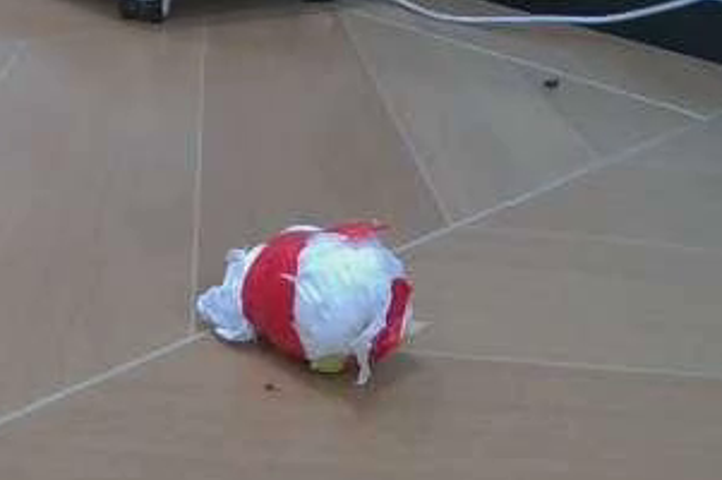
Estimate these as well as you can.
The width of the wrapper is five centimetres.
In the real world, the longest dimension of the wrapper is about eight centimetres.
